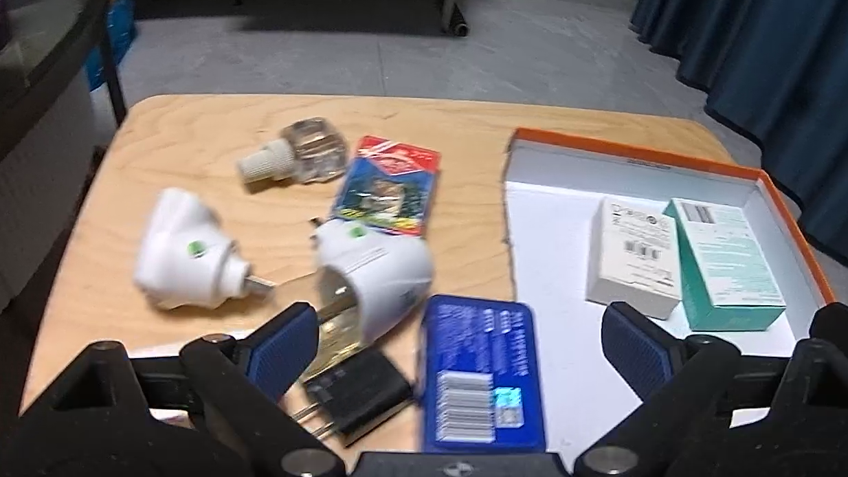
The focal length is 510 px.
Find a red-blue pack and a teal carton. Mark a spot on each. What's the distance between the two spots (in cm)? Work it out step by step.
Red-blue pack: at (389, 183), depth ≈ 33.5 cm
Teal carton: at (726, 265), depth ≈ 31.3 cm
Difference across the image ≈ 23.3 cm
Depth difference = 33.5 - 31.3 = 2.2 cm
Total distance = √(difference across the image² + depth difference²) = √(23.3² + 2.2²) = 23.4 cm
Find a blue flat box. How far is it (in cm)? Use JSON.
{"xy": [480, 375], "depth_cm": 23.3}
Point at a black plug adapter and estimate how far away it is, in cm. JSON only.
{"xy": [357, 394], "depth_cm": 22.7}
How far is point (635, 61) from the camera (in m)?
1.527
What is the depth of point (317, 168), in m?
0.342
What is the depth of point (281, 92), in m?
1.050
